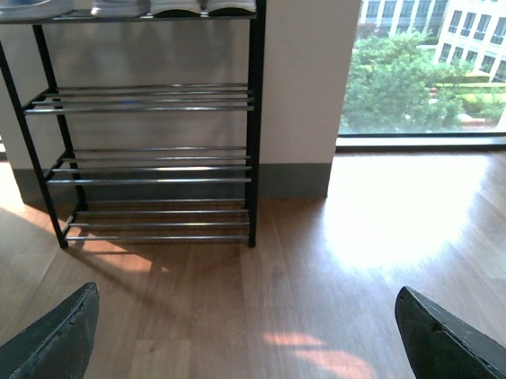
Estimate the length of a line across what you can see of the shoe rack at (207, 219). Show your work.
Actual span ≈ 52.6 cm
Edges: (18, 121), (260, 121)
Apparent span = 260 - 18 = 242 px
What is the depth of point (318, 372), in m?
0.627
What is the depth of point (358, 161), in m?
1.370
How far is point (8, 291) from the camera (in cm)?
79.3
